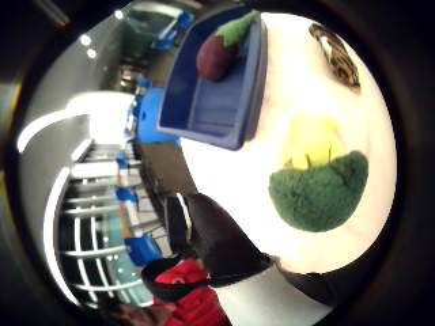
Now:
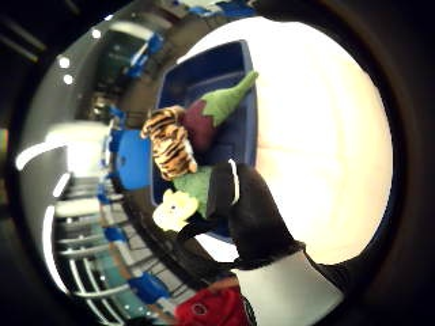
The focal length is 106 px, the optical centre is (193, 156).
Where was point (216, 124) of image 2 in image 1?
[227, 45]
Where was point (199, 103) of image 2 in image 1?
[213, 32]
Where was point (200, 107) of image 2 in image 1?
[214, 33]
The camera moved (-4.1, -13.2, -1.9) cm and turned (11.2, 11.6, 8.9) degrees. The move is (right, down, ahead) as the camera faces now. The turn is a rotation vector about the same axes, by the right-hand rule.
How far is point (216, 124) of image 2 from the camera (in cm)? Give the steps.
Same point in image 1: (227, 45)
Lens distortion: too large to triangulate
Depth by eye ≈ 20.6 cm
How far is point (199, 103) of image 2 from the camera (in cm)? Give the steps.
Same point in image 1: (213, 32)
Lens distortion: too large to triangulate
Depth by eye ≈ 20.6 cm
